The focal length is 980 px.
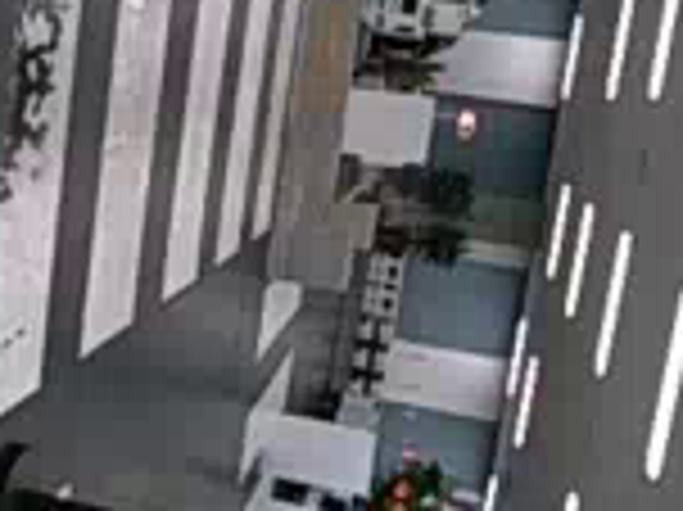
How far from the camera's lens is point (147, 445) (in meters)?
4.368

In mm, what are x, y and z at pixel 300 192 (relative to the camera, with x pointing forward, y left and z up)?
(7048, 312, 457)

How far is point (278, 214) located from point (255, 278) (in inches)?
25.14

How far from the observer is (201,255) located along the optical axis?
188.66 inches

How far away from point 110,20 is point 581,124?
33.611 ft

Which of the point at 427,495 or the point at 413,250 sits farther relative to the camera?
the point at 413,250

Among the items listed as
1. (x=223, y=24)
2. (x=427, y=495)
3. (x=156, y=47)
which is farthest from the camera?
(x=427, y=495)

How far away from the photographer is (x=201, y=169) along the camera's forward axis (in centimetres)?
448.9

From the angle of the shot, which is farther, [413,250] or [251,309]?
[413,250]

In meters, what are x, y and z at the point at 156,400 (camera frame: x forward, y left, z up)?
(4.412, 0.850, -0.657)

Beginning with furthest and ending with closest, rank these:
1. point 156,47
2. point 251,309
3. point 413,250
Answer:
point 413,250, point 251,309, point 156,47

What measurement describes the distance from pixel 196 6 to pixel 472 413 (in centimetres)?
1160.8

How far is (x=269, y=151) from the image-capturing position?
604.8 cm

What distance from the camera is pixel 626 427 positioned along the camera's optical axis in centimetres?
749.1

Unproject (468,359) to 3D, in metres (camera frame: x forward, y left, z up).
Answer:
(14.705, -1.768, -1.498)

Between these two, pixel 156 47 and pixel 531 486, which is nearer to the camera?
pixel 156 47

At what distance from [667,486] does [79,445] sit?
4.046 m

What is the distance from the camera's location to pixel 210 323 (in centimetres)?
522.4

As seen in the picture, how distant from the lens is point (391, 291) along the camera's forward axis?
48.423 ft

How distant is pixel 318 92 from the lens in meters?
7.194

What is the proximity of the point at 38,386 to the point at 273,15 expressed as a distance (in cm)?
320.4

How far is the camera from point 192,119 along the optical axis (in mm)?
4153

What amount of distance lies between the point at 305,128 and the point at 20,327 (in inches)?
176.98
